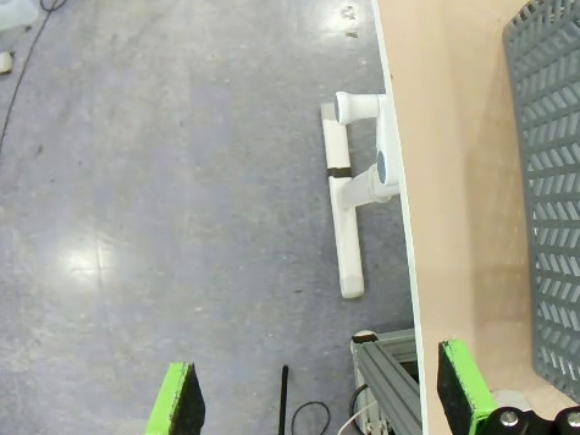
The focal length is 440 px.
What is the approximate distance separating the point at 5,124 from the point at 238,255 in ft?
2.738

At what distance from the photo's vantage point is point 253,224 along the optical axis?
1.158 m

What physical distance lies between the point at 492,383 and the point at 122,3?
131.7 centimetres

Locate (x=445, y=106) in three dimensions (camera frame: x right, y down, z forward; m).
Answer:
(0.106, -0.077, 0.286)

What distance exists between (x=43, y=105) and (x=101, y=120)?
8.35 inches

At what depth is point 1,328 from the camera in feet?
3.750

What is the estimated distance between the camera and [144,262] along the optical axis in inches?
45.42

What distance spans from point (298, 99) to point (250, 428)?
0.926 meters

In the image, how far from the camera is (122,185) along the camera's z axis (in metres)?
1.149

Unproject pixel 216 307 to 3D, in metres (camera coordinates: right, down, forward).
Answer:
(-0.198, 0.239, 1.157)

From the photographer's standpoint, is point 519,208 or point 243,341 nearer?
point 519,208

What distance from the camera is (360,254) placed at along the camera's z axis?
116.6 centimetres

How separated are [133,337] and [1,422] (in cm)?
63.4

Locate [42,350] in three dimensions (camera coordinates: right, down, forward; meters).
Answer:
(-0.756, 0.390, 1.148)

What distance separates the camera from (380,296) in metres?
1.171

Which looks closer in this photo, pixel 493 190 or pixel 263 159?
pixel 493 190

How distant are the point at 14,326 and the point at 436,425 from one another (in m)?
1.300

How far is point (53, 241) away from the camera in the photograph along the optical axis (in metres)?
1.148

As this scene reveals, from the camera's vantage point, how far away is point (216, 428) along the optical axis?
1157 mm

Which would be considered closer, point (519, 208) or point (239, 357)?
point (519, 208)

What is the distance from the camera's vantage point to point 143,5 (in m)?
1.145
